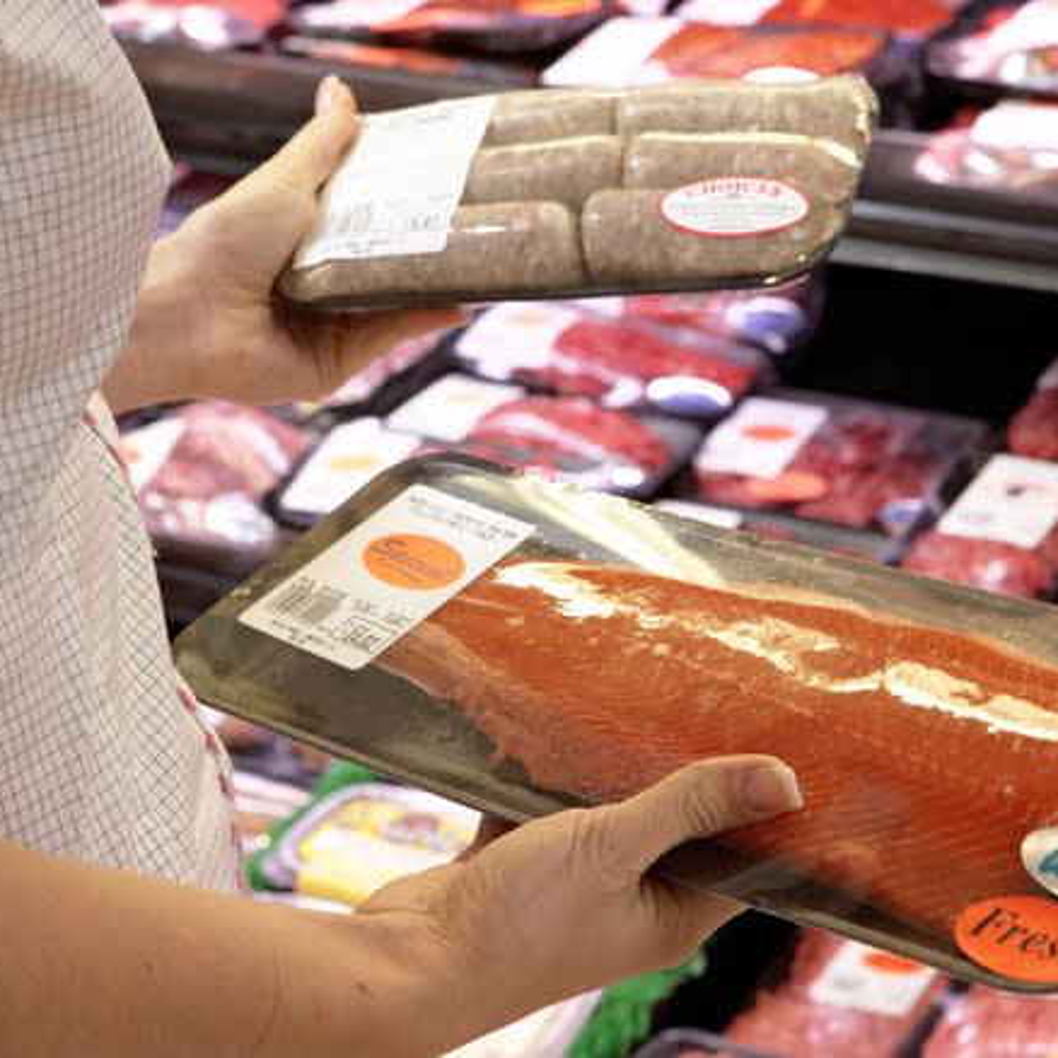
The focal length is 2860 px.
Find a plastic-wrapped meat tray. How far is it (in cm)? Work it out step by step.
Position in the image: (829, 457)
Edges: (694, 462), (981, 438)
Apparent size = √((981 − 694)² + (462 − 438)²) = 288 px
Real size ≈ 16.4 cm
Depth = focal length × real size / apparent size = 2860 × 16.4 / 288 = 162.9 cm
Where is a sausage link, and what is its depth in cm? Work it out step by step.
Position in the image: (462, 262)
Edges: (283, 293), (578, 240)
Apparent size = √((578 − 283)² + (293 − 240)²) = 300 px
Real size ≈ 11.2 cm
Depth = focal length × real size / apparent size = 2860 × 11.2 / 300 = 106.8 cm
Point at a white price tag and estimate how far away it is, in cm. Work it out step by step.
Position in the image: (385, 576)
Edges: (266, 634), (506, 515)
Apparent size = √((506 − 266)² + (634 − 515)²) = 268 px
Real size ≈ 9.7 cm
Depth = focal length × real size / apparent size = 2860 × 9.7 / 268 = 103.5 cm
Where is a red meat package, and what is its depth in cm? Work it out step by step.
Position in the image: (708, 51)
Edges: (547, 68), (885, 44)
Apparent size = √((885 − 547)² + (68 − 44)²) = 339 px
Real size ≈ 18.5 cm
Depth = focal length × real size / apparent size = 2860 × 18.5 / 339 = 156.1 cm
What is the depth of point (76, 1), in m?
0.778
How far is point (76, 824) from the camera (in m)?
0.853
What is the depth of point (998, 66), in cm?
147.3
